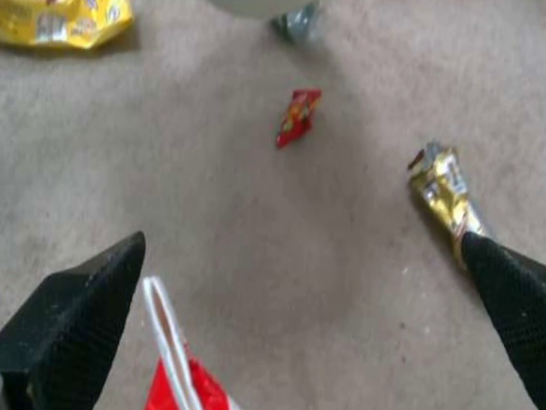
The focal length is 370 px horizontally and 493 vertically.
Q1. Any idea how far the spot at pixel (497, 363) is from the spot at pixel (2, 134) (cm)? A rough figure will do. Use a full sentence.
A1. The actual distance between the spot at pixel (497, 363) and the spot at pixel (2, 134) is close to 55 cm.

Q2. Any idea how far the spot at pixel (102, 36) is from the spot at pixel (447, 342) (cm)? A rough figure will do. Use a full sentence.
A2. The actual distance between the spot at pixel (102, 36) and the spot at pixel (447, 342) is close to 48 cm.

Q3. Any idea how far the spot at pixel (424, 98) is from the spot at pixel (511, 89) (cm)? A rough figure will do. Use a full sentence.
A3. The actual distance between the spot at pixel (424, 98) and the spot at pixel (511, 89) is close to 15 cm.

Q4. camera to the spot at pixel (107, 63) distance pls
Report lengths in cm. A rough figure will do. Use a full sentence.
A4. The spot at pixel (107, 63) sits 46 cm from the camera.

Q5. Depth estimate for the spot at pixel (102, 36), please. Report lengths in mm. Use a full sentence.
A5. The estimated depth of the spot at pixel (102, 36) from the camera is 455 mm.

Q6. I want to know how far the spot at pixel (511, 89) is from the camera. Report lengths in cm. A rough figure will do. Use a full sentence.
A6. From the viewpoint of this photo, the spot at pixel (511, 89) is 55 cm away.

